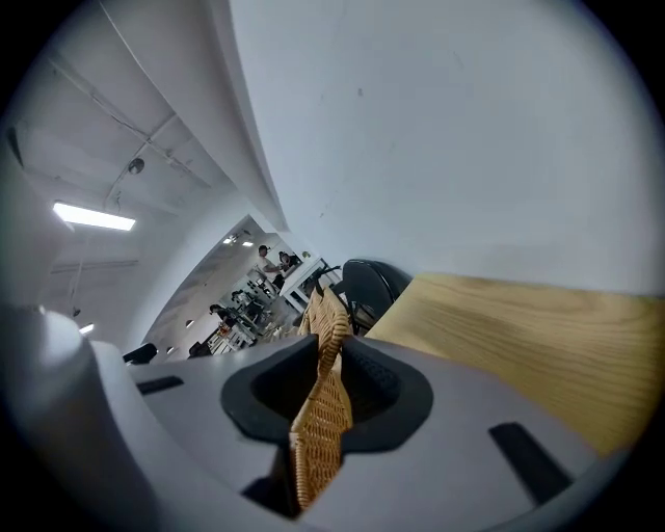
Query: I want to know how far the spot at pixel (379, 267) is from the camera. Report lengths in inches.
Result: Roughly 15.3 in
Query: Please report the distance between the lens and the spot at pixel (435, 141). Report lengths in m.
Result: Roughly 0.111 m
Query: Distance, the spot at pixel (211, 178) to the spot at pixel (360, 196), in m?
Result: Roughly 3.277 m
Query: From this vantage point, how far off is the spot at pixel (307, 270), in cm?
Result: Roughly 160.2 cm
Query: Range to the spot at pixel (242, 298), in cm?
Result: Roughly 523.8 cm
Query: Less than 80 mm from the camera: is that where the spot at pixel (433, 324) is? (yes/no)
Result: No
